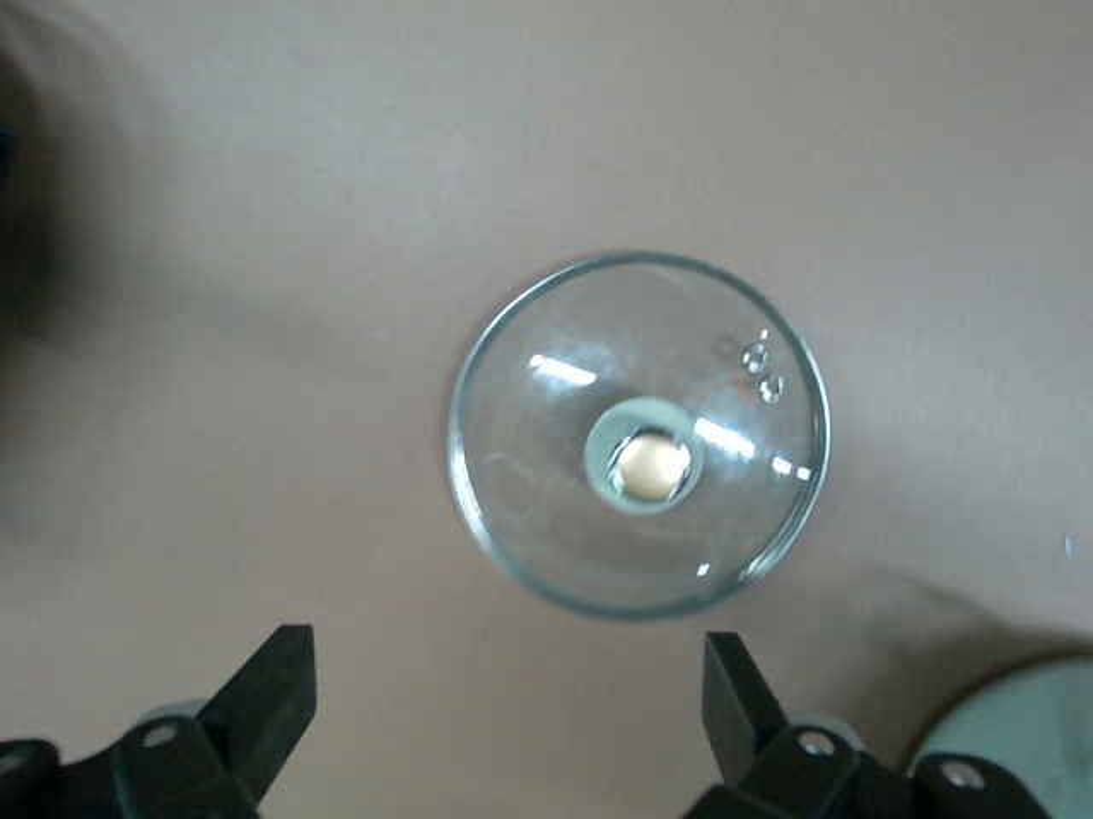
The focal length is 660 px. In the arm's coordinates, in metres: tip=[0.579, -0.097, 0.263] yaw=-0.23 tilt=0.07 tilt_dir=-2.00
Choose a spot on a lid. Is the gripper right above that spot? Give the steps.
Lid: at (639, 442)
Spot straight below the gripper: (542, 446)
Gap right in the picture ≈ 0.056 m
Gap up in the picture ≈ 0.013 m
Picture right, in the arm's axes = (cos(yaw), sin(yaw)) = (cos(-0.23), sin(-0.23)) = (0.974, -0.228)
Picture up, in the arm's axes = (-sin(yaw), cos(yaw)) = (0.228, 0.974)
Move = gap right · picture right + gap up · picture up = 0.056 · (0.974, -0.228) + 0.013 · (0.228, 0.974) = (0.058, 0.000) m
Goal = tip + move = (0.579, -0.097) + (0.058, 0.000) = (0.637, -0.097) m
Length of the move = √(0.058² + 0.000²) = 0.058 m
Lined up (within 0.02 m)? 0.058 ≥ 0.02, so no
